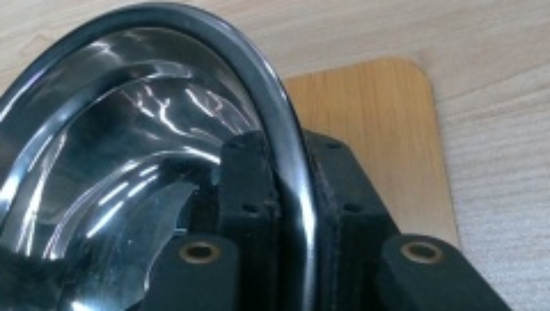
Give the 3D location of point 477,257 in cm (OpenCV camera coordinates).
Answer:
(5.3, 2.7, 13.6)

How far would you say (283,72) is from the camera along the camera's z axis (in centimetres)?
18.2

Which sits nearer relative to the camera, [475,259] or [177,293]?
[177,293]

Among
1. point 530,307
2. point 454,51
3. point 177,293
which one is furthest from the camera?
point 454,51

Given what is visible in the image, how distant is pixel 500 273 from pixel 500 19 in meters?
0.080

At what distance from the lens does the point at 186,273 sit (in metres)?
0.066

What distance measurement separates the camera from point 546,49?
0.153 meters

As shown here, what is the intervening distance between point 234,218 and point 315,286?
1.7 centimetres

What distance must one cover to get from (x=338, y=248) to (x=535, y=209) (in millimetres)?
82

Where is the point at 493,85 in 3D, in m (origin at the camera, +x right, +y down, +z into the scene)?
(0.065, -0.021, 0.154)

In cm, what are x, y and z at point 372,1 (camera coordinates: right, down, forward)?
(3.5, -5.6, 18.1)

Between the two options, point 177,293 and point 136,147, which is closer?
point 177,293

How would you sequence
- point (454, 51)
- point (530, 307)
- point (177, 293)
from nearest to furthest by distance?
point (177, 293) < point (530, 307) < point (454, 51)

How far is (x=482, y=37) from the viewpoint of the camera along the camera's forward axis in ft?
0.530

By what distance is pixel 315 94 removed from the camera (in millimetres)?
171

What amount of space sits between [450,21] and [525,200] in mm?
64

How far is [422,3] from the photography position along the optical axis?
0.174 meters

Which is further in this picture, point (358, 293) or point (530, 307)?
point (530, 307)

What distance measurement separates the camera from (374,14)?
178 millimetres

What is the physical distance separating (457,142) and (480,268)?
3.7 cm

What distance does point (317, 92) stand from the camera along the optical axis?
0.171m

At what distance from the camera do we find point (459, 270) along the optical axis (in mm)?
69
